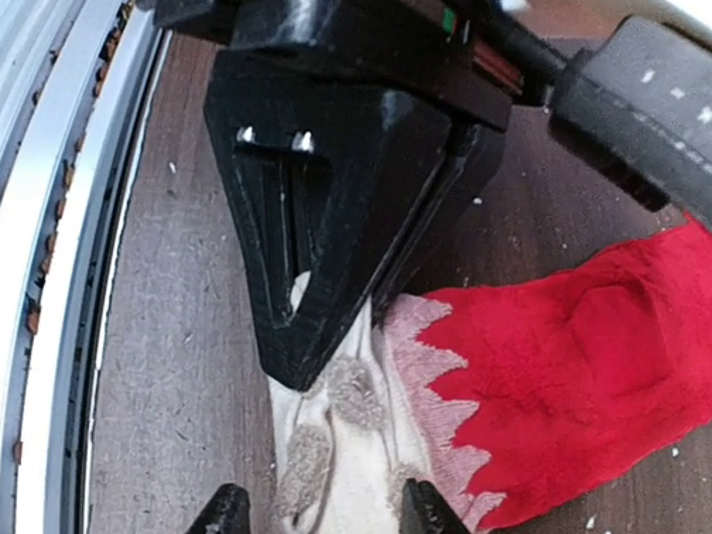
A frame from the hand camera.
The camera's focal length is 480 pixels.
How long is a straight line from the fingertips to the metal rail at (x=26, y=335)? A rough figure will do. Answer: 11 centimeters
